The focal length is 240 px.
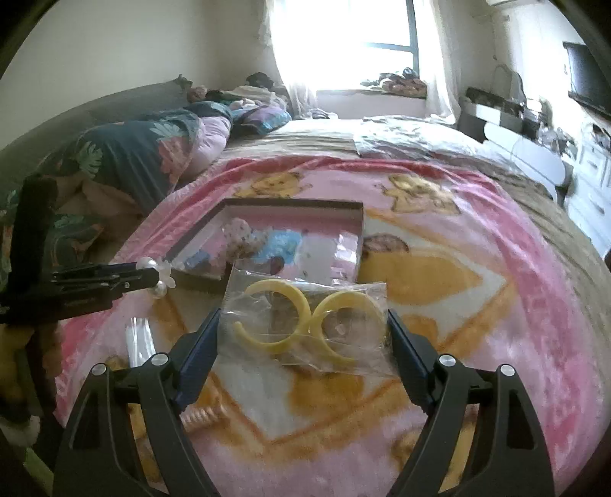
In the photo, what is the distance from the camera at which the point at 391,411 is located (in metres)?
0.174

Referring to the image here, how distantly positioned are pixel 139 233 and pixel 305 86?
2.526 m

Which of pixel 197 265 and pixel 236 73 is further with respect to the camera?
pixel 236 73

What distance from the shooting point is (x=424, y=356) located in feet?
0.235

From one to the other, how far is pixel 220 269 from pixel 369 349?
29.1cm

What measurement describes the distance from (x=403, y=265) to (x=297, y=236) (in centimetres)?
18.4

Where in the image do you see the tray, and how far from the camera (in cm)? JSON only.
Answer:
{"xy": [294, 203], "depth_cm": 45.6}

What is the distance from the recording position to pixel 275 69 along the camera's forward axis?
2106 millimetres

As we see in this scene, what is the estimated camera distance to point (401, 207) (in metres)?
0.458

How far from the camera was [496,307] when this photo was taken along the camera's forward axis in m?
0.238

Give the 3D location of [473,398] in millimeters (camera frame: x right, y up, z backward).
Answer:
(58, -50, -52)

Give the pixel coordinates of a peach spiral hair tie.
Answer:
(201, 415)

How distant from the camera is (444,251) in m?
0.339

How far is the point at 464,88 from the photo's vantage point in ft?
5.682

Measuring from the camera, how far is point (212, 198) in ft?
1.931

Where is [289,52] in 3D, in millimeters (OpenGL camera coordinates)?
(-156, 2236, -1934)

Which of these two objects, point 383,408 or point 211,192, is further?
point 211,192

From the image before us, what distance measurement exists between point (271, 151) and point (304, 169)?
352 millimetres
